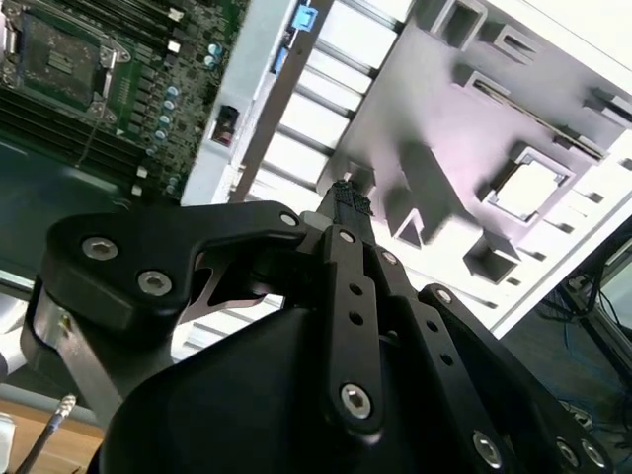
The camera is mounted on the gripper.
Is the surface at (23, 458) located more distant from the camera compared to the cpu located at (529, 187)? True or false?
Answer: True.
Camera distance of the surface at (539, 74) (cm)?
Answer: 32.1 centimetres.
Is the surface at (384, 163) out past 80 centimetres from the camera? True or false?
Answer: False.
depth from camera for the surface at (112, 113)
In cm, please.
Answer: 33.7 centimetres.
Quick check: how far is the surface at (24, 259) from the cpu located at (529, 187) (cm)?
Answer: 40.9 centimetres.
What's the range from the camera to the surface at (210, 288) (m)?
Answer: 0.099 metres.
